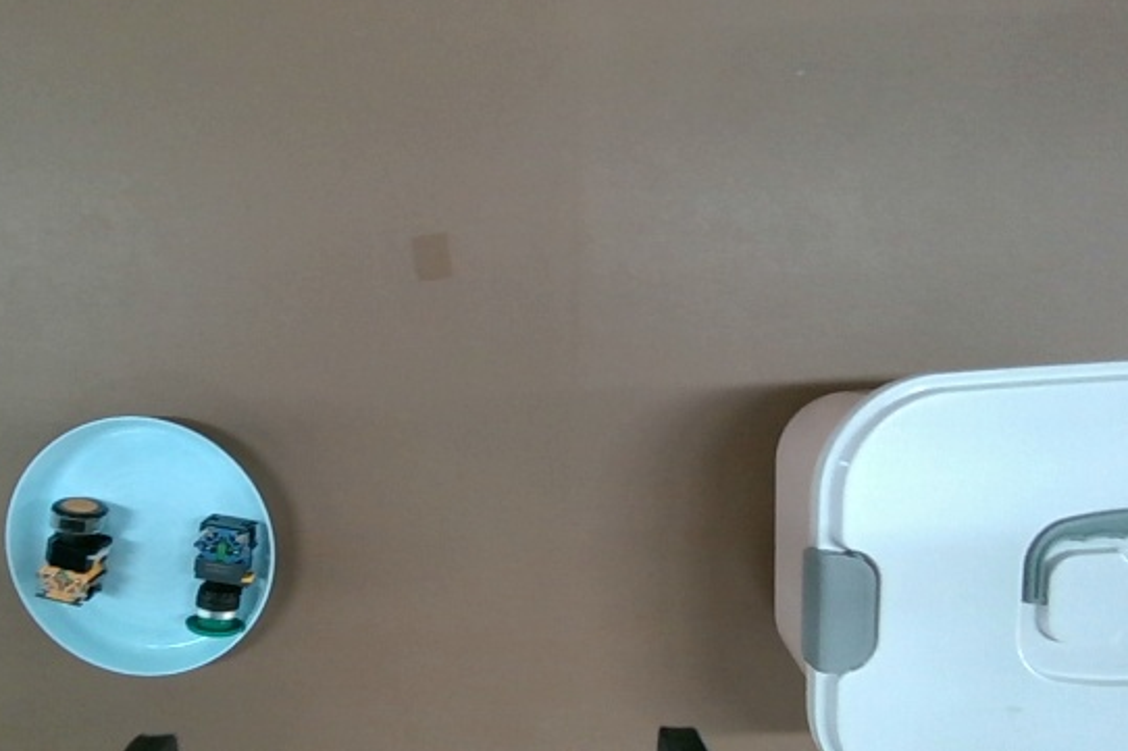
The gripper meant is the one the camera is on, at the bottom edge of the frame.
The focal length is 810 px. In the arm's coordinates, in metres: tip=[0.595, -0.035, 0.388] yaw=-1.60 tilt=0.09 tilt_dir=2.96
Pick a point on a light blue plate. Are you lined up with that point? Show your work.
Light blue plate: at (161, 475)
Spot straight below the gripper: (467, 431)
Gap right in the image ≈ -0.213 m
Gap up in the image ≈ -0.026 m
Image right, in the arm's axes = (cos(yaw), sin(yaw)) = (cos(-1.60), sin(-1.60)) = (-0.029, -1.000)
Image up, in the arm's axes = (-sin(yaw), cos(yaw)) = (1.000, -0.029)
Move = gap right × image right + gap up × image up = -0.213 × (-0.029, -1.000) + (-0.026) × (1.000, -0.029) = (-0.020, 0.214) m
New position = tip + move = (0.595, -0.035) + (-0.020, 0.214) = (0.575, 0.179) m
Length of the move = √((-0.020)² + 0.214²) = 0.215 m
Lined up (within 0.02 m)? 0.215 ≥ 0.02, so no
